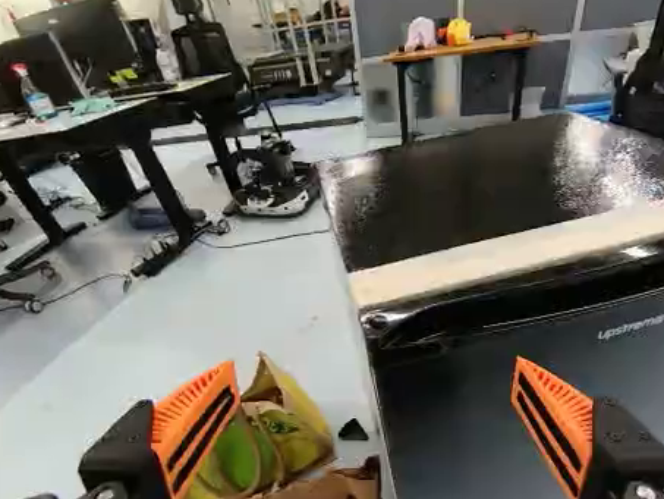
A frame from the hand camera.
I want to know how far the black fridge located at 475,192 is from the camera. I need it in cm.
Depth: 39.7 centimeters.

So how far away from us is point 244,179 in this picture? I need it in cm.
Maybe 265.8 centimeters.

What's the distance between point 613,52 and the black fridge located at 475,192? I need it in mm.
Close to 3253 millimeters.

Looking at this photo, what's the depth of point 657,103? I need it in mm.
About 1499 millimeters from the camera.

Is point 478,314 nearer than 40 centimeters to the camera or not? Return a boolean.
True

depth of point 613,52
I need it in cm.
Maybe 257.3 centimeters.

